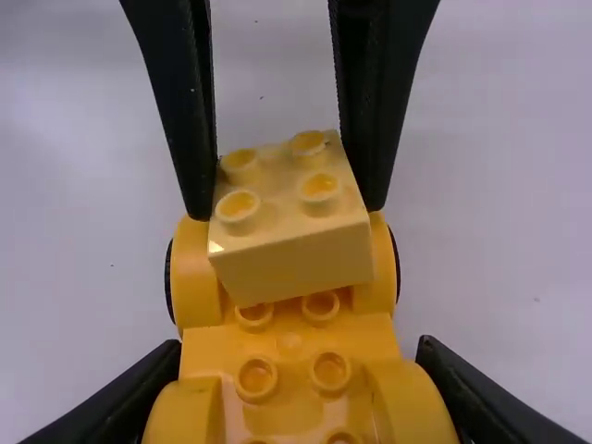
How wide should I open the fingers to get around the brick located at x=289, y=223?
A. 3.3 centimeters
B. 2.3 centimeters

A. 3.3 centimeters

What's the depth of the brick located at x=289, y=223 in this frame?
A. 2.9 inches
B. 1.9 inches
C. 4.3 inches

A. 2.9 inches

